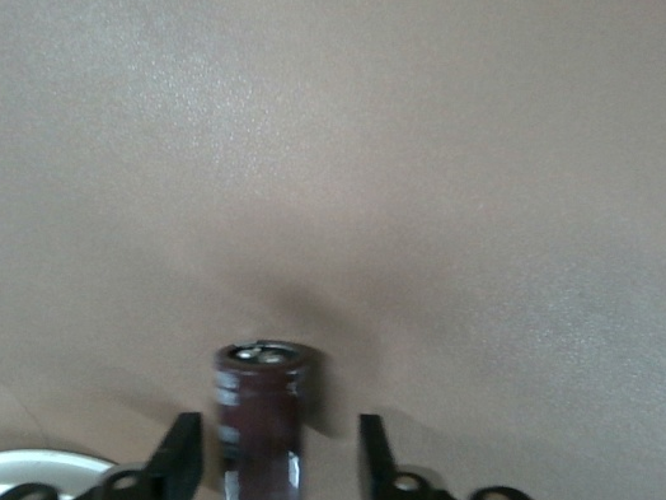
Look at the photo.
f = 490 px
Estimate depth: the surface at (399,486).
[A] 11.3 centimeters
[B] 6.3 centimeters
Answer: A
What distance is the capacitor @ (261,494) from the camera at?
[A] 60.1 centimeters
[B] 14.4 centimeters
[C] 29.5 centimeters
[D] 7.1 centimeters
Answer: B
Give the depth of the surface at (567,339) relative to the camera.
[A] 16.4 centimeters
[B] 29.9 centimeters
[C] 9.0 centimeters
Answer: A
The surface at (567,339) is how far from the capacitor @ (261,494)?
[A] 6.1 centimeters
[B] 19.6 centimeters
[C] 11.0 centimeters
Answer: C
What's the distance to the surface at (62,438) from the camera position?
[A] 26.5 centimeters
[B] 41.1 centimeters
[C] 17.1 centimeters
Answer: C
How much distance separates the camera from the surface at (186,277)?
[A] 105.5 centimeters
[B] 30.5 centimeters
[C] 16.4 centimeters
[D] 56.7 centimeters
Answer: C
